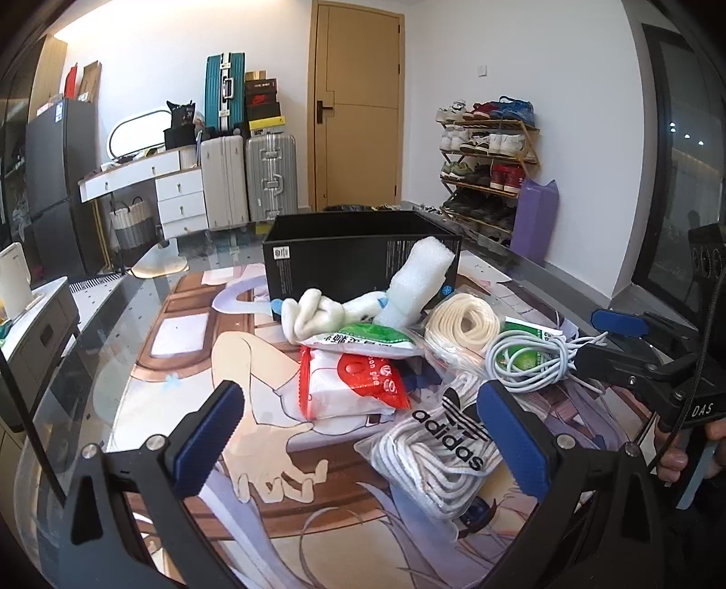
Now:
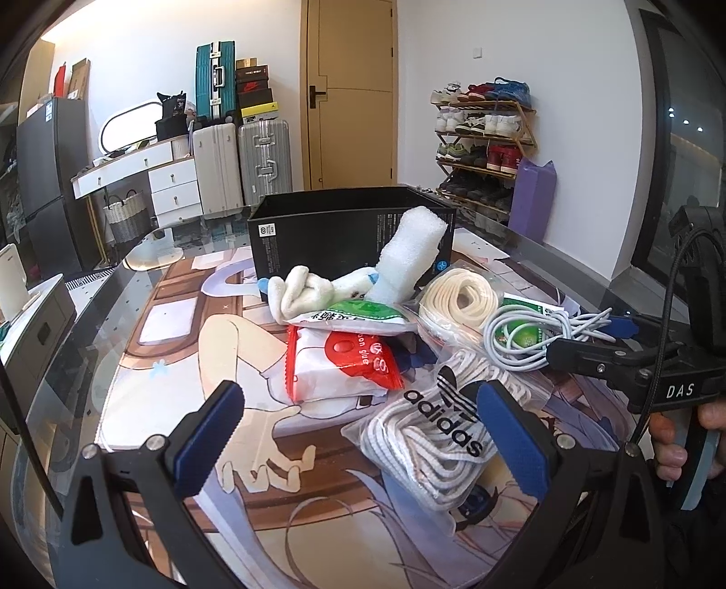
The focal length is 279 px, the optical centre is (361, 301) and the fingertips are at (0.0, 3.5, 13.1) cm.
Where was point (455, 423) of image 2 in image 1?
[459, 440]
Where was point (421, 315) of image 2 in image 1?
[427, 338]
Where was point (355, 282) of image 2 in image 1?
[365, 306]
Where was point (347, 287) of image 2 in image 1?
[358, 310]
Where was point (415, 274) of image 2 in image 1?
[423, 301]
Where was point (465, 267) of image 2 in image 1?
[469, 291]
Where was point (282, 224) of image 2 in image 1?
[296, 247]
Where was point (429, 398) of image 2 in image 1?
[434, 417]
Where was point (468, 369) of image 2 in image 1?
[471, 391]
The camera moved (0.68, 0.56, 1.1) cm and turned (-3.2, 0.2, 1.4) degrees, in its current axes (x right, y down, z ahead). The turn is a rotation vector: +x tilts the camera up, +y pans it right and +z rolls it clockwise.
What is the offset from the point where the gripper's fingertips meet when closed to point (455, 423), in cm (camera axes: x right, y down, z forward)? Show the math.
In image 1: (459, 440)
Lens distortion: too large to triangulate
Depth by eye ≈ 11.1 cm
Right of the camera ≈ 4.2 cm
Down from the camera ≈ 5.5 cm
Offset = (right, down, depth) − fingertips = (4.2, 5.5, 11.1) − (0.0, 3.5, 13.1) = (4.2, 2.0, -2.0) cm
Between the fingers? maybe
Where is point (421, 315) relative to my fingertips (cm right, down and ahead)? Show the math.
In image 1: (427, 338)
Lens distortion: small
With the camera's turn undone = (427, 338) rotated by (3.2, -0.2, -1.4) degrees = (426, 321)
Shift in y = 321 − 315 = 6 px, too small to triangulate
Depth by eye ≈ 20.5 cm
Right of the camera = (x − centre x) × depth ÷ focal length = (421 − 361) × 20.5 ÷ 279 = 4.4 cm
Down from the camera = (y − centre y) × depth ÷ focal length = (315 − 301) × 20.5 ÷ 279 = 1.0 cm
Offset = (right, down, depth) − fingertips = (4.4, 1.0, 20.5) − (0.0, 3.5, 13.1) = (4.4, -2.5, 7.4) cm
Between the fingers? no
